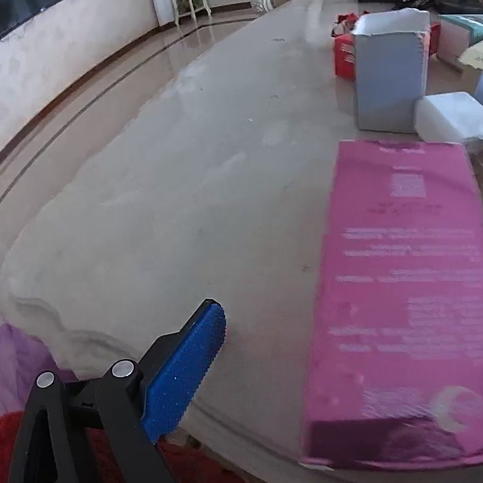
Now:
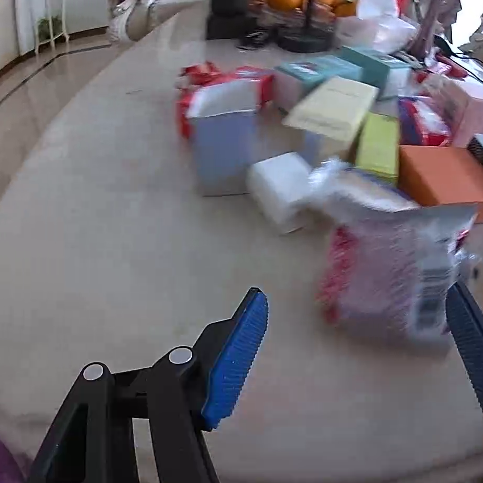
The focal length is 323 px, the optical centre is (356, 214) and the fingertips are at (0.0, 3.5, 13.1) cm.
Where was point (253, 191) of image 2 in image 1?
[422, 128]
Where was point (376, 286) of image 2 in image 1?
out of view
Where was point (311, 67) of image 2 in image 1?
[479, 20]
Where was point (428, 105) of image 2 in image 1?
out of view
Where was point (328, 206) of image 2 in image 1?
out of view
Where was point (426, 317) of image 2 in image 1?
out of view
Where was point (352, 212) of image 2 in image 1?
out of view
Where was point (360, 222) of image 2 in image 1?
out of view
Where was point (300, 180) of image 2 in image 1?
[479, 118]
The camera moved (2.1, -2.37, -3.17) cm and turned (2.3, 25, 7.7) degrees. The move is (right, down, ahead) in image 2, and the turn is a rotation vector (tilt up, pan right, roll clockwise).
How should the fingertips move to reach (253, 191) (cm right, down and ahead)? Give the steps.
Match in image 1: (422, 128)
Lens distortion: small
With the camera's turn undone = (422, 128) rotated by (-2.3, -25, -7.7) degrees = (268, 142)
Parallax in y = 142 - 191 = -49 px
Pixels from centre = 142 - 214 = -72 px
Depth = (focal length × move down - pixels from centre × move ahead) / parallax = (323 × (-2.37) - (-72) × (-3.17)) / (-49) = (-765.51 - 228.24) / (-49) = -993.75 / (-49) = 20.3 cm
Right of the camera ≈ -6.7 cm
Down from the camera ≈ -1.5 cm
Offset = (right, down, depth) - fingertips = (-6.7, -1.5, 20.3) - (0.0, 3.5, 13.1) = (-6.7, -5.0, 7.2) cm
Between the fingers? no
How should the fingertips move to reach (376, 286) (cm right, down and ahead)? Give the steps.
Match in image 1: out of view, so can't triangulate
Depth ≈ 14.0 cm
Right of the camera = (x - centre x) × depth / focal length = (376 - 356) × 14.0 / 323 = 0.9 cm
Down from the camera = (y - centre y) × depth / focal length = (286 - 214) × 14.0 / 323 = 3.1 cm
Offset = (right, down, depth) - fingertips = (0.9, 3.1, 14.0) - (0.0, 3.5, 13.1) = (0.9, -0.4, 0.9) cm
Between the fingers? maybe
